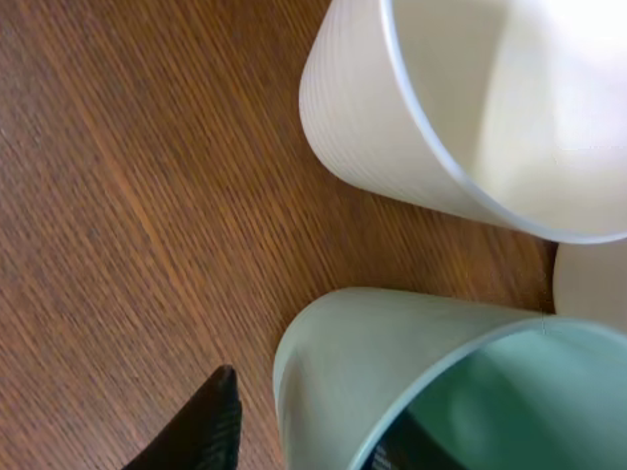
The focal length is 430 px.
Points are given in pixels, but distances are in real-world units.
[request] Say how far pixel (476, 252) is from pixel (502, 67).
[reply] The segment joining pixel (476, 252) and pixel (502, 67) has a length of 68 mm.
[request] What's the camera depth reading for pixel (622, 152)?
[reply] In camera coordinates, pixel (622, 152) has a depth of 92 mm.
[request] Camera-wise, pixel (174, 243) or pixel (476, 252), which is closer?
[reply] Of pixel (174, 243) and pixel (476, 252), the camera is closer to pixel (174, 243).
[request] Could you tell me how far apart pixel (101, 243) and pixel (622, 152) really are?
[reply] The direct distance between pixel (101, 243) and pixel (622, 152) works out to 137 mm.
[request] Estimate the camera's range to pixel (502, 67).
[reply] The picture puts pixel (502, 67) at a depth of 129 mm.
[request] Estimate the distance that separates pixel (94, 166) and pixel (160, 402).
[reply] A straight line from pixel (94, 166) to pixel (160, 402) would be 78 mm long.
